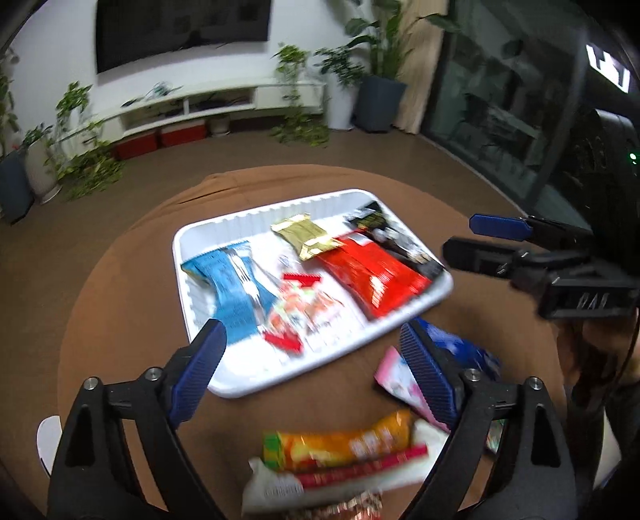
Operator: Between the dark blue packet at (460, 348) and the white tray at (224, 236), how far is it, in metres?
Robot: about 0.290 meters
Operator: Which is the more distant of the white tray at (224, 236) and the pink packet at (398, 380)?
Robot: the white tray
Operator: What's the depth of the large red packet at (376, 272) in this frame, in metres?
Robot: about 0.246 meters
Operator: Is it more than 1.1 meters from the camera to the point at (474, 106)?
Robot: yes
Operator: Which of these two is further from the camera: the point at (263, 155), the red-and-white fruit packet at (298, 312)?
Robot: the point at (263, 155)
